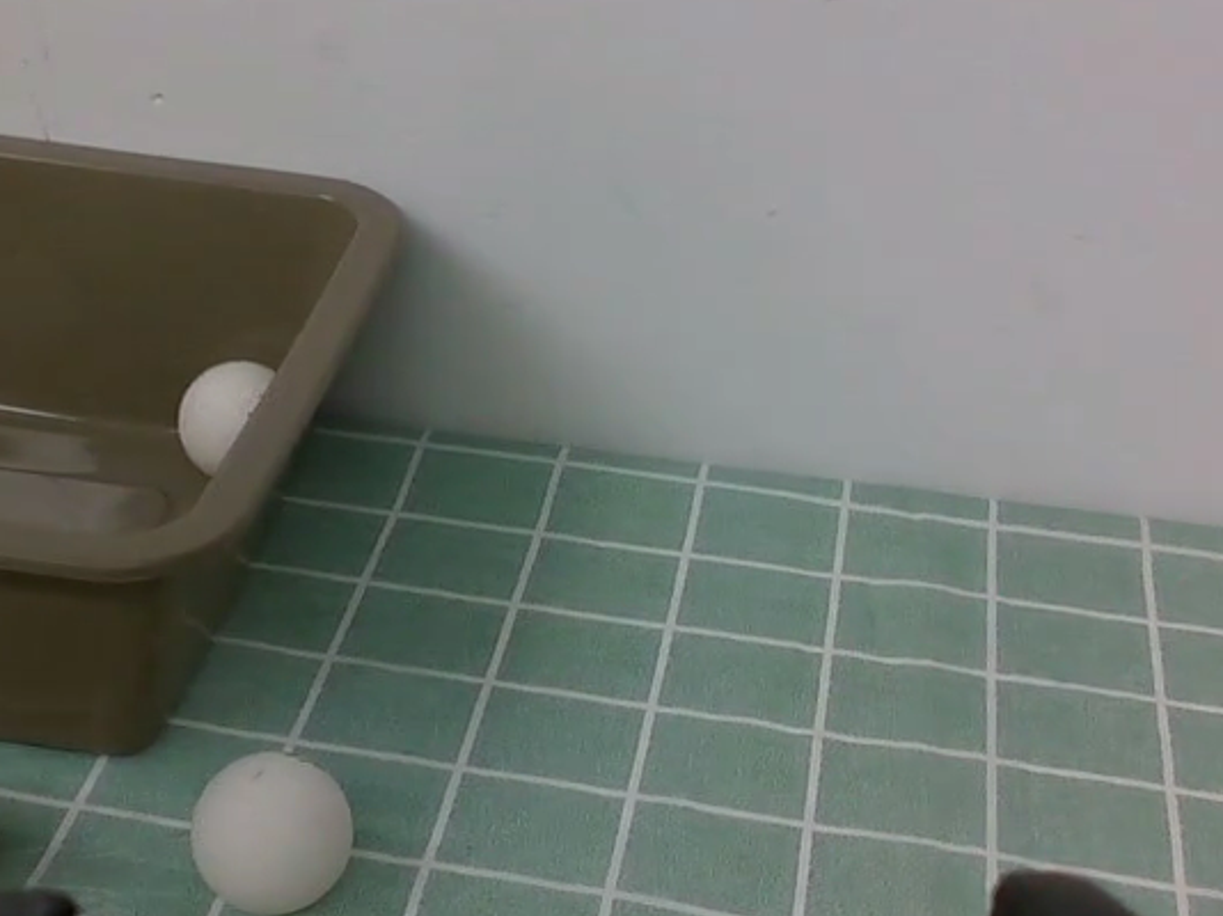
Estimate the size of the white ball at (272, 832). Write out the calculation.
Actual size ~ 3.9 cm
Endpoints: (272, 754), (272, 914)
Size in the image = 914 - 754 = 160 px
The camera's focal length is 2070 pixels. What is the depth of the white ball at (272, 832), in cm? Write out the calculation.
Depth = focal length * actual size / size in the image = 2070 * 3.9 / 160 = 50.5 cm
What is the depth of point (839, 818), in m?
0.56
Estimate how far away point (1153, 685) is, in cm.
61.3
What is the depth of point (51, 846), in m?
0.55
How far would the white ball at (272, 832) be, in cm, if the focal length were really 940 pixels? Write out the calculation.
Depth = focal length * actual size / size in the image = 940 * 3.9 / 160 = 22.9 cm
